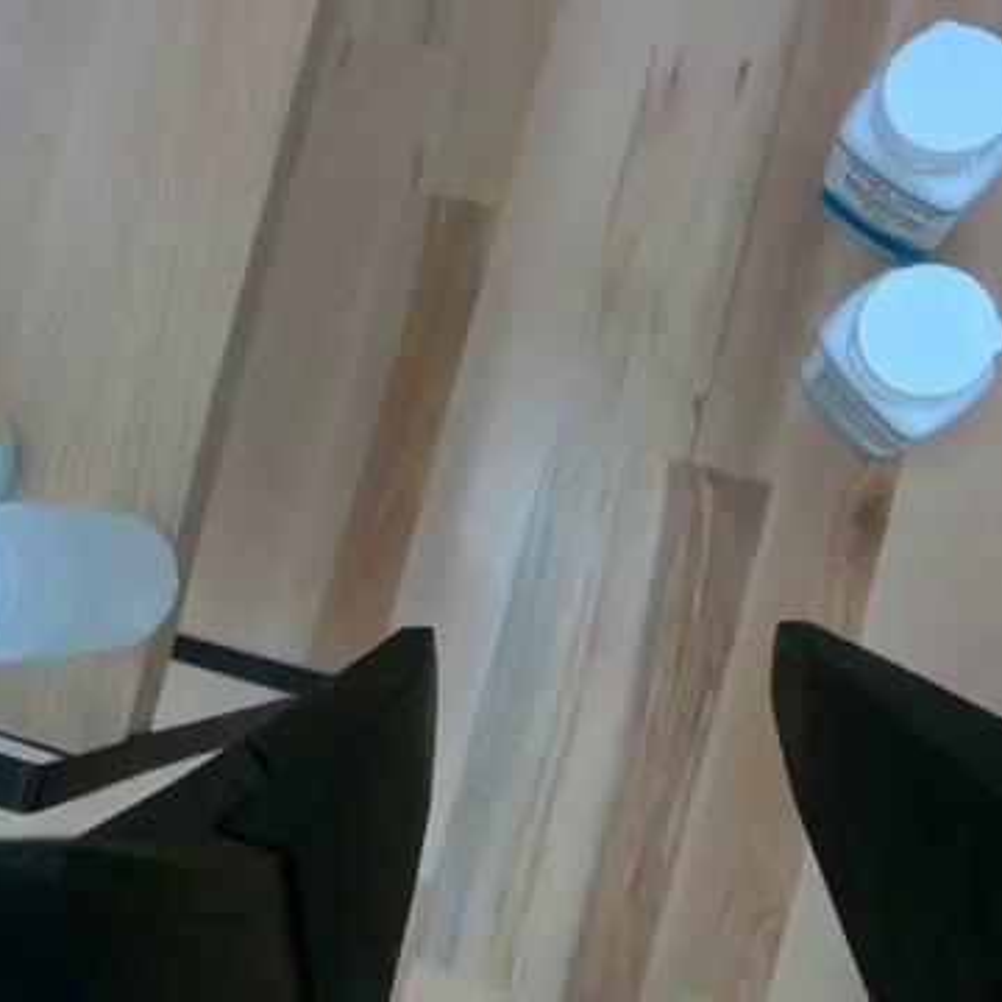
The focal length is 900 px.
From what you can see, is the white cap @ 931,321 too wide to fit between fingers opened to 1 inch? True or false?
Answer:
True
In image coordinates, must the white cap @ 931,321 move up or down to reach the bottle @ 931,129?
Answer:
Up
